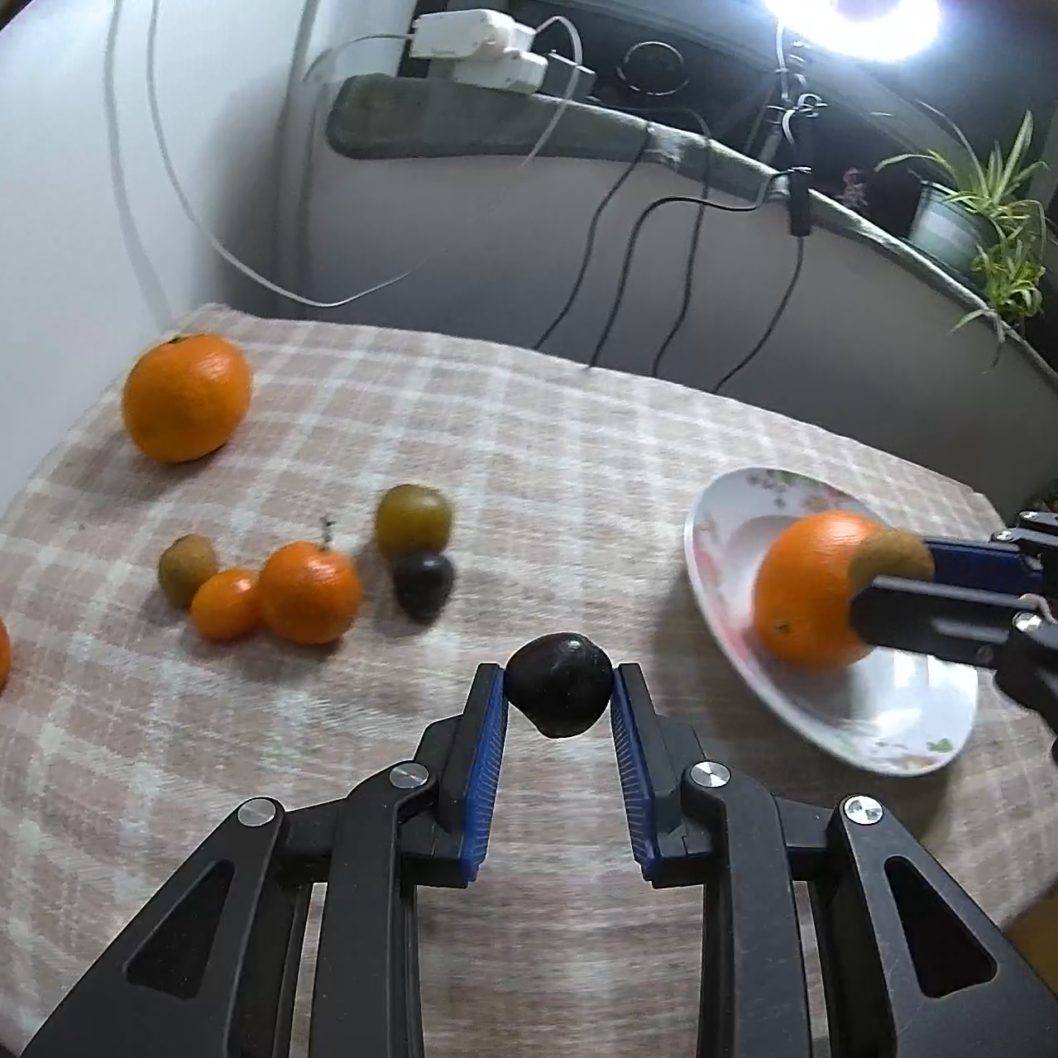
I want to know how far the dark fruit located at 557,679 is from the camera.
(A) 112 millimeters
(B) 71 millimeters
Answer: (A) 112 millimeters
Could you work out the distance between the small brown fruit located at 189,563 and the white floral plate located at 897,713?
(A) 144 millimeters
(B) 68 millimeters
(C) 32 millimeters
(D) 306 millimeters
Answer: (D) 306 millimeters
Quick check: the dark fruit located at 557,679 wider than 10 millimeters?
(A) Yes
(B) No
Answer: (A) Yes
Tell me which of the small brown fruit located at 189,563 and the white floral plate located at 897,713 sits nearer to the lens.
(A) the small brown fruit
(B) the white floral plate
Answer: (A) the small brown fruit
